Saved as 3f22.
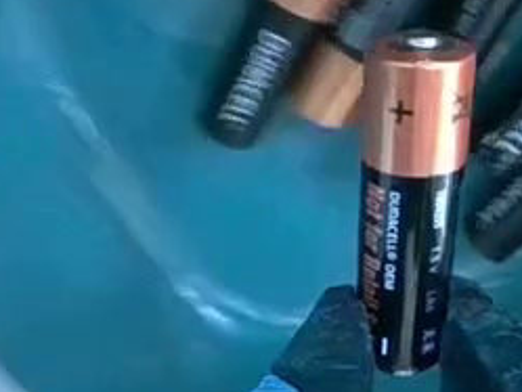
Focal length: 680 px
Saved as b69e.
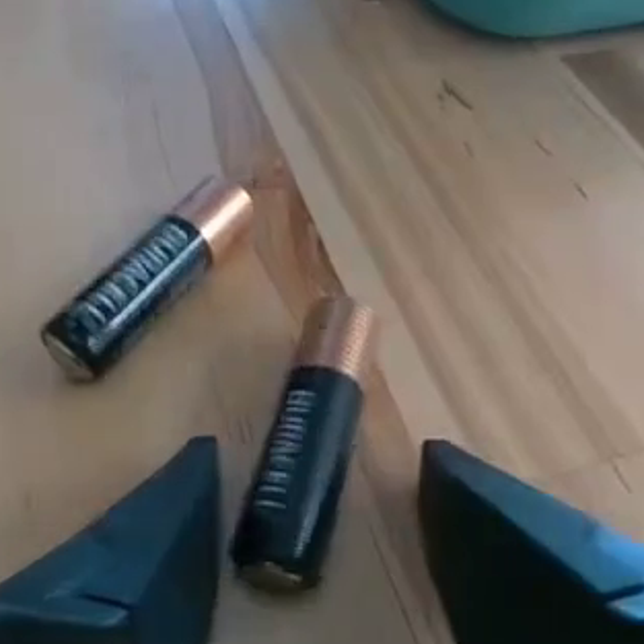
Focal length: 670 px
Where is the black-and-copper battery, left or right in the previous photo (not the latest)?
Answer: right
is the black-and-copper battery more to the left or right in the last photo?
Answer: left
